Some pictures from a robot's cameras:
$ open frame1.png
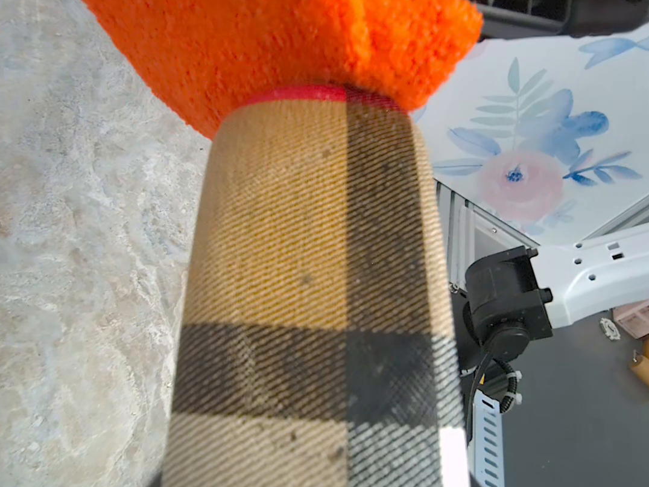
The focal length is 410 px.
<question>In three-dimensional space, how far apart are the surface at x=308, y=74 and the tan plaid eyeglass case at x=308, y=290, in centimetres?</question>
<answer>5.1</answer>
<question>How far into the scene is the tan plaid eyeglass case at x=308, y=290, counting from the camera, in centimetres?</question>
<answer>7.9</answer>
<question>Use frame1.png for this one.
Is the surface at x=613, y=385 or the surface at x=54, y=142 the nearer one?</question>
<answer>surface at x=54, y=142</answer>
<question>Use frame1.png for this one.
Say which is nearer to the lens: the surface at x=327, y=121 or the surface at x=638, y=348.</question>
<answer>surface at x=327, y=121</answer>
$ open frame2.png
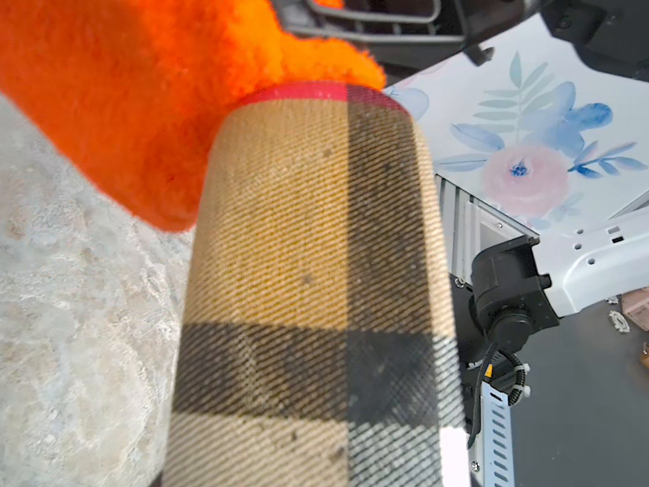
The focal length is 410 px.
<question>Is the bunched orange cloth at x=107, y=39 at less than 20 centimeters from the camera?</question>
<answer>Yep</answer>
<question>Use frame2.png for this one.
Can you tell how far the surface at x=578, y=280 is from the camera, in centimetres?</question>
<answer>37.5</answer>
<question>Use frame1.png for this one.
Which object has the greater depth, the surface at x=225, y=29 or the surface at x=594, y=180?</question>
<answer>surface at x=594, y=180</answer>
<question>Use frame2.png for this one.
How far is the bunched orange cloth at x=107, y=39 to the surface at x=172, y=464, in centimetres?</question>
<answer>10.6</answer>
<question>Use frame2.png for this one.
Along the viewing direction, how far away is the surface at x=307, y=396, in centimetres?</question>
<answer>7.3</answer>
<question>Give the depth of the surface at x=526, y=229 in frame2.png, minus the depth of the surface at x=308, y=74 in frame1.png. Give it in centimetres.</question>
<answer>65.2</answer>
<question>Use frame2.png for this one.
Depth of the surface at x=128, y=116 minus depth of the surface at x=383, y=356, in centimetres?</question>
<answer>4.4</answer>
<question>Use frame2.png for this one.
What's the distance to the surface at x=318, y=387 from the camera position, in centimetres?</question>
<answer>7.4</answer>
